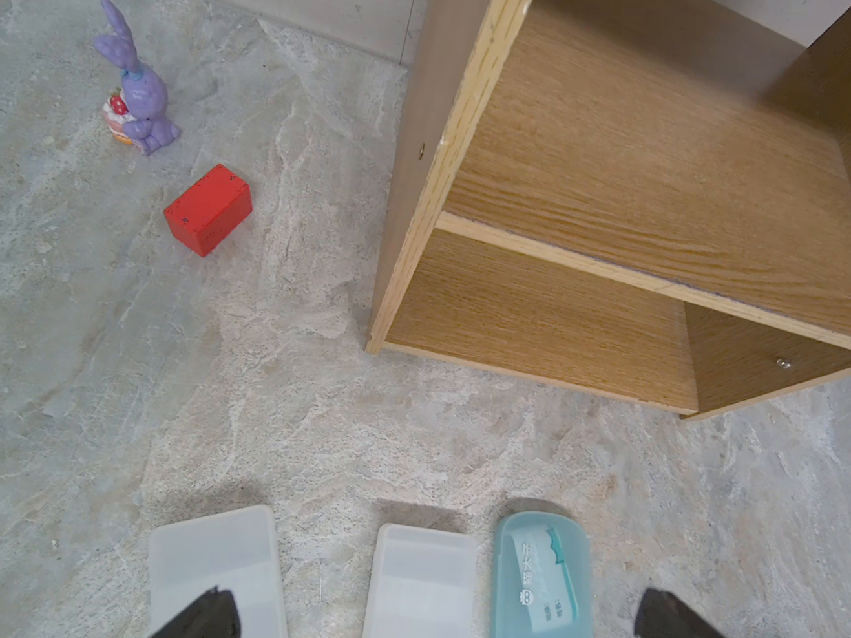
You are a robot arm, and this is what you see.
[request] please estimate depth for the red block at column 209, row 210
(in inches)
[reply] The camera is 12 in from the red block at column 209, row 210.
